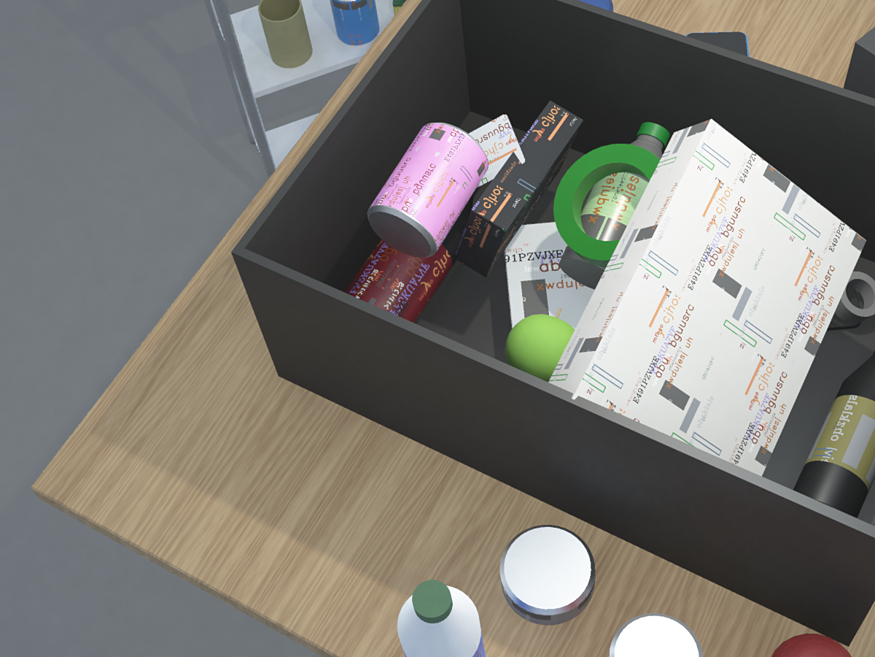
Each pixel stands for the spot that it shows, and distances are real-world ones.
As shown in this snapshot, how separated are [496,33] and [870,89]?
377 millimetres

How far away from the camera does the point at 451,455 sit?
4.119 feet

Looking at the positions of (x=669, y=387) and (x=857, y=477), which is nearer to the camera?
(x=669, y=387)

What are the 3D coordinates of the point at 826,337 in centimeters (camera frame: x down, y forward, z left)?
(0.9, 129.4, -38.6)

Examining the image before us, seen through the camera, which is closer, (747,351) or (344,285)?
(747,351)

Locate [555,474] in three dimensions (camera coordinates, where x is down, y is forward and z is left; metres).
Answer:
(0.131, 1.165, -0.105)

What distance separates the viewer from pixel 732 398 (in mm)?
1097

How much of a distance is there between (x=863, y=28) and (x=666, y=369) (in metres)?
0.652

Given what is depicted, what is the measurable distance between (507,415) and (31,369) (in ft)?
4.687

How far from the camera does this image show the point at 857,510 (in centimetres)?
115.3

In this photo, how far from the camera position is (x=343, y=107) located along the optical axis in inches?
47.99

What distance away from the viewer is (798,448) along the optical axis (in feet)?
4.047

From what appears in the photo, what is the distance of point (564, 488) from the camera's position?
117.8cm

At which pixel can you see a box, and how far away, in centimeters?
(712, 301), 109.6 centimeters

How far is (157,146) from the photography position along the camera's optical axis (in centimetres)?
256.3

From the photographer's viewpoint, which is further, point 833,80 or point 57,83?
point 57,83

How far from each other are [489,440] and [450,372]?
10.3 centimetres

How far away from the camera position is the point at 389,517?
1.236 meters
